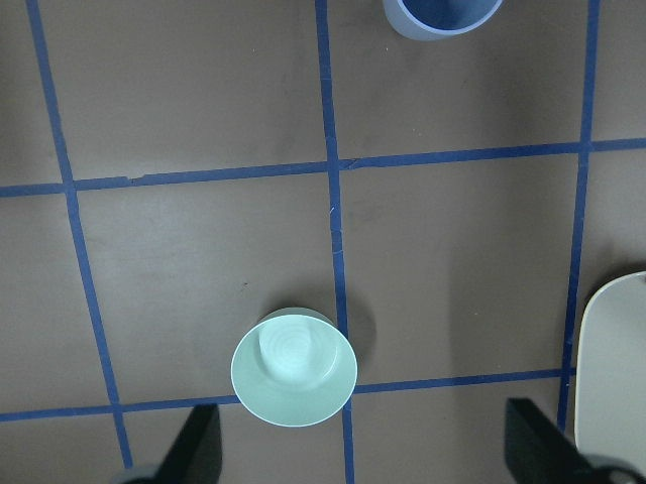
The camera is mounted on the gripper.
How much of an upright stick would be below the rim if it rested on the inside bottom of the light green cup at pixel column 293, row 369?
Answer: 4 centimetres
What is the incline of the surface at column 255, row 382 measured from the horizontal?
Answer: 67 deg
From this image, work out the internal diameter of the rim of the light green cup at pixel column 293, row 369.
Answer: 11 centimetres
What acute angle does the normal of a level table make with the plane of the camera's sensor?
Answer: 74 deg
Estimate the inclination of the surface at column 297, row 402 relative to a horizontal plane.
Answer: 72 deg
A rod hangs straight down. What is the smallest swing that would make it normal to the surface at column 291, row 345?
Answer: 0 deg
